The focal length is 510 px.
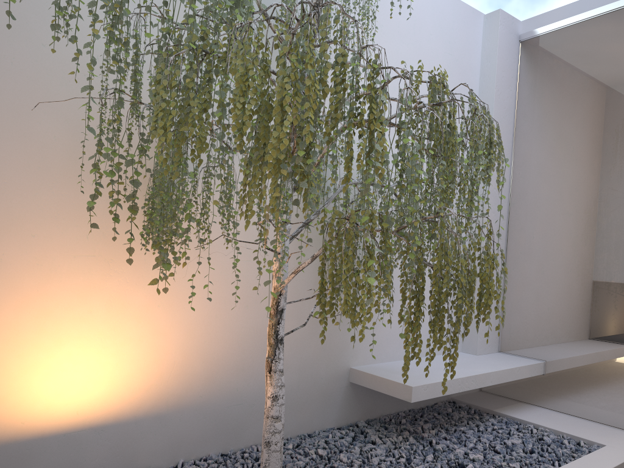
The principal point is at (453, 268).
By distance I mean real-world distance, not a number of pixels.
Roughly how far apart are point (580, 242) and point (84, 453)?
134 inches

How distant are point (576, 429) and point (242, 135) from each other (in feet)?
10.1

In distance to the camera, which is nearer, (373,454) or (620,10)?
(373,454)

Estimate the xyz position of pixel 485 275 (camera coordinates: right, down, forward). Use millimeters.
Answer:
(129, 28, 2217)

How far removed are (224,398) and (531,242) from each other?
103 inches

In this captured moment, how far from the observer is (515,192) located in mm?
4539

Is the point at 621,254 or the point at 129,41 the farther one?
the point at 621,254

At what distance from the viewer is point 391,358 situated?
3.96 m

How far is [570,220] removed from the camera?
414 centimetres

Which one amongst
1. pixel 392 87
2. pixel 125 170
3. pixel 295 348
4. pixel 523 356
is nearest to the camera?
pixel 125 170

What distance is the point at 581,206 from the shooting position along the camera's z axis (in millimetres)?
4072

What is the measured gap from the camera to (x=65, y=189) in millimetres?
2457

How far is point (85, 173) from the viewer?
2.51m

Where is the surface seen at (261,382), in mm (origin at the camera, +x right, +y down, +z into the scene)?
(-1211, 713, 3214)

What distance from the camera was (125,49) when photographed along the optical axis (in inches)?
89.7

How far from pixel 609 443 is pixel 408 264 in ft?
7.07

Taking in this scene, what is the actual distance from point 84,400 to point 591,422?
10.7 ft

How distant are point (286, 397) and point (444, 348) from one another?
1.59 meters

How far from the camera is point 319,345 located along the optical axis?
3498mm

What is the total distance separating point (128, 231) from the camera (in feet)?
7.71

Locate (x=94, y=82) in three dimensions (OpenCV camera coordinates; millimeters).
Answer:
(-1793, -912, 2513)

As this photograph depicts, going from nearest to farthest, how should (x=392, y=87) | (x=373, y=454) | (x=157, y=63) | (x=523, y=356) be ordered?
(x=157, y=63) → (x=373, y=454) → (x=392, y=87) → (x=523, y=356)

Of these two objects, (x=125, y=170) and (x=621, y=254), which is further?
(x=621, y=254)
